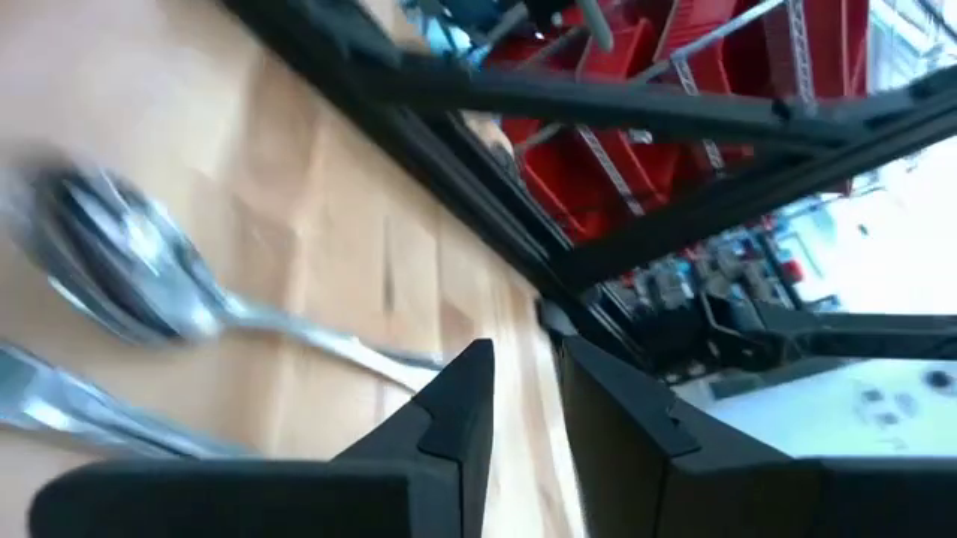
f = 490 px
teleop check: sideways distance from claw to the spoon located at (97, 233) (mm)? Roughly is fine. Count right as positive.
-109
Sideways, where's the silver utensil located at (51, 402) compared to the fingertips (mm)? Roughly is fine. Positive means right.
-106
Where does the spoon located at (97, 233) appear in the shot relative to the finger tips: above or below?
above
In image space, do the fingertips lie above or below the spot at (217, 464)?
above
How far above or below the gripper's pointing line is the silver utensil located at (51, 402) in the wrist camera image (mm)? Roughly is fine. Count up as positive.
-8
